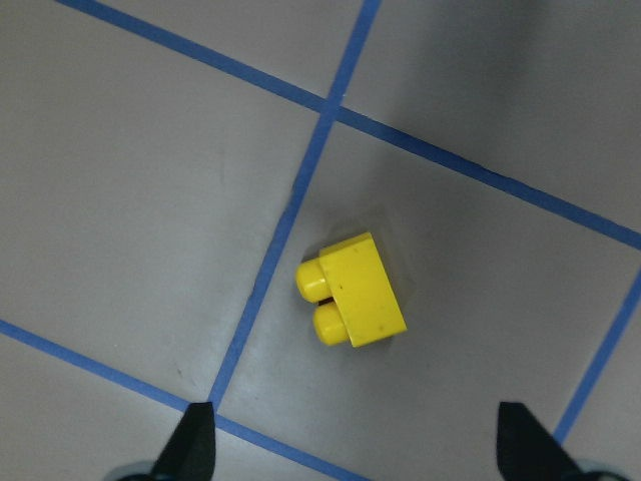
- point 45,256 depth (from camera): 330 millimeters.
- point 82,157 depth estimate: 318 millimeters.
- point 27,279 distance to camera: 334 millimeters.
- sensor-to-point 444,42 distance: 299 millimeters.
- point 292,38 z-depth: 301 millimeters.
